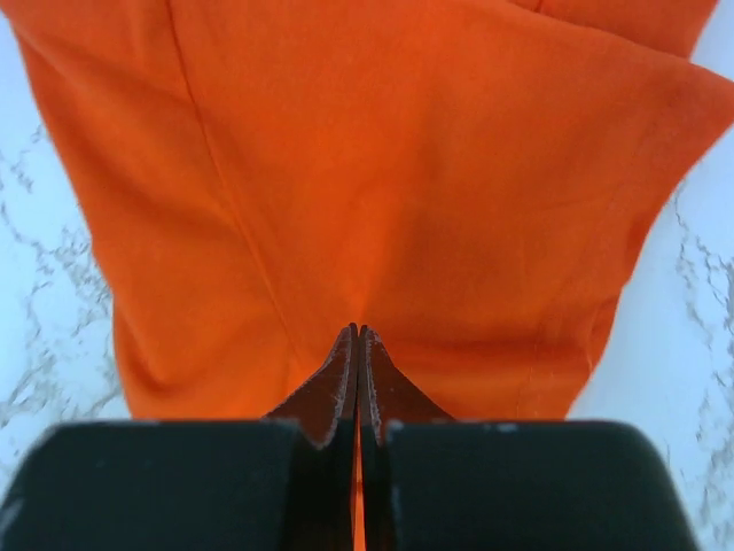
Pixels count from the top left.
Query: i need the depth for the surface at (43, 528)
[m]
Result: 0.029 m from the camera.
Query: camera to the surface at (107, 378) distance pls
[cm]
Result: It's roughly 19.1 cm from the lens.
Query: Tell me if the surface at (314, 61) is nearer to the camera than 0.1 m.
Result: Nope
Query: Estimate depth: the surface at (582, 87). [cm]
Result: 15.0 cm, roughly.
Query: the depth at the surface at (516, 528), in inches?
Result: It's about 1.1 in away.
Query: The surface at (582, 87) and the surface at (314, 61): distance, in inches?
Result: Roughly 3.6 in.
